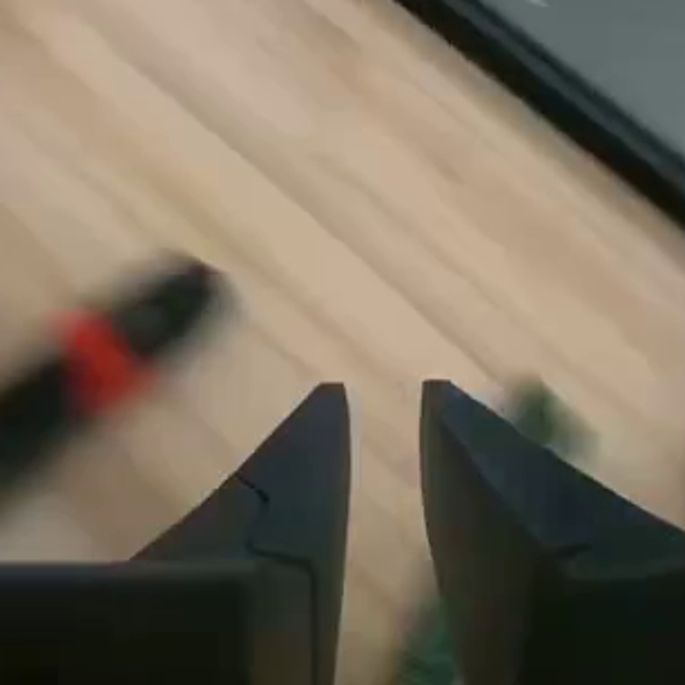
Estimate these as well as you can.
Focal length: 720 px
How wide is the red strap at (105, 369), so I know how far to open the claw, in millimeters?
18 millimeters
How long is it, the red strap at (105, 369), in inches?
1.2 inches
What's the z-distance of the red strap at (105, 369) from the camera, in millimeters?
230 millimeters
